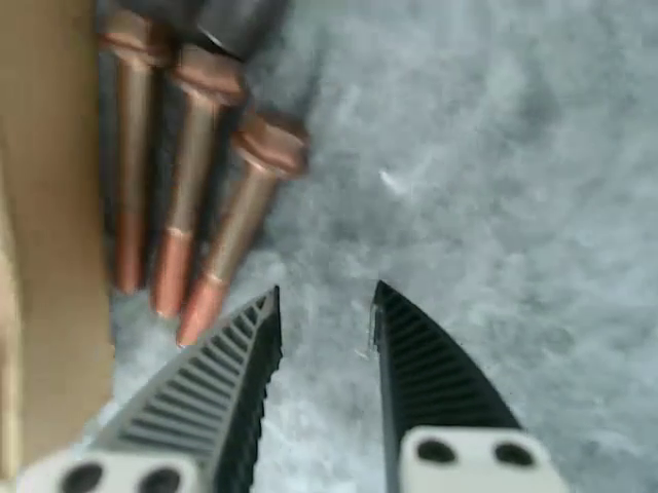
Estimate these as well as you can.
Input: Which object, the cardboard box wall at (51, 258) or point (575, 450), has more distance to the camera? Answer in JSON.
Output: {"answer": "point (575, 450)"}
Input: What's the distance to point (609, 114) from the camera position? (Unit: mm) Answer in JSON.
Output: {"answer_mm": 108}
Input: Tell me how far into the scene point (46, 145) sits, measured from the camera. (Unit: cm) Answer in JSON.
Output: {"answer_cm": 10.5}
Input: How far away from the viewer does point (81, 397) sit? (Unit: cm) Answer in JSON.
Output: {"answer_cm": 13.3}
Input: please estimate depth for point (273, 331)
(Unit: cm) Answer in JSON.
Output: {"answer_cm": 11.7}
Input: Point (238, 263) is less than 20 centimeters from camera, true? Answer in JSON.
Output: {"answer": true}
